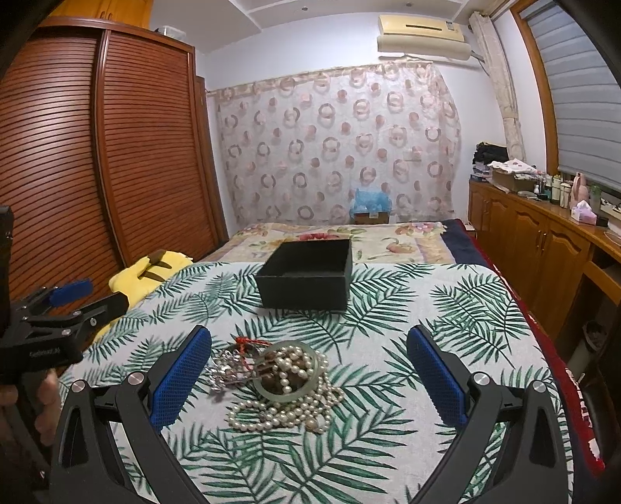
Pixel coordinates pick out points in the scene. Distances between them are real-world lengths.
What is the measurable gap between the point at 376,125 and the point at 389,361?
6.939 feet

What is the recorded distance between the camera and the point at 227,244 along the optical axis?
1.418 metres

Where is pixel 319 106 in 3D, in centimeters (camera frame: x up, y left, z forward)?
(139.9, -8.8, 182.7)

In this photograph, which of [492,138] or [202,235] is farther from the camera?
[492,138]

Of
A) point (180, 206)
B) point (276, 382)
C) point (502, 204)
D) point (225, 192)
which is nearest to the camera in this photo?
point (276, 382)

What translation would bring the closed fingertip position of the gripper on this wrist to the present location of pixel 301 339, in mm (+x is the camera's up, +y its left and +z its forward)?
(-61, 11, 157)

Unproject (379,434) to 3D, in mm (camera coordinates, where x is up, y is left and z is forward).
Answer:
(-148, -60, 159)

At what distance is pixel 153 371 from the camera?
2.72 inches

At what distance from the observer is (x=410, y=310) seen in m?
0.301

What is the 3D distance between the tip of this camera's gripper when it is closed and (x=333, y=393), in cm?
12.4

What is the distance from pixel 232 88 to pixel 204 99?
31.5 cm

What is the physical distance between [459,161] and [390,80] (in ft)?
3.168

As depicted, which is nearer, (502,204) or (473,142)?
(502,204)

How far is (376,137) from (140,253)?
1.987 m

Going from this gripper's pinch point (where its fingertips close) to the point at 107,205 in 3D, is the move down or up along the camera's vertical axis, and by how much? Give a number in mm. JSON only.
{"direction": "up", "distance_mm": 265}

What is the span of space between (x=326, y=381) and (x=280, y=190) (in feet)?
7.208

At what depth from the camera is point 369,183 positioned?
6.780 feet

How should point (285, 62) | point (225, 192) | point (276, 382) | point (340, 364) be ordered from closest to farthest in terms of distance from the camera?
point (276, 382) < point (340, 364) < point (285, 62) < point (225, 192)

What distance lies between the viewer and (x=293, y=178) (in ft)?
7.107

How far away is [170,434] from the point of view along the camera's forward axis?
0.537 ft

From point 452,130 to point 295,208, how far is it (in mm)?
1705

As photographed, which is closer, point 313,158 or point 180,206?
point 180,206

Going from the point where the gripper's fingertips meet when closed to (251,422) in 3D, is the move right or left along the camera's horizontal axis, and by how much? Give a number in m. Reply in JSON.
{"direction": "left", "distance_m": 0.056}

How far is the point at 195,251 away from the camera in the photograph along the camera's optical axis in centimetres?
127.7

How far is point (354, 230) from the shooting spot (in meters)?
1.427

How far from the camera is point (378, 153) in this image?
1.925m

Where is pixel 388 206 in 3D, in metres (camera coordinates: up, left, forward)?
(0.491, -0.698, 1.991)
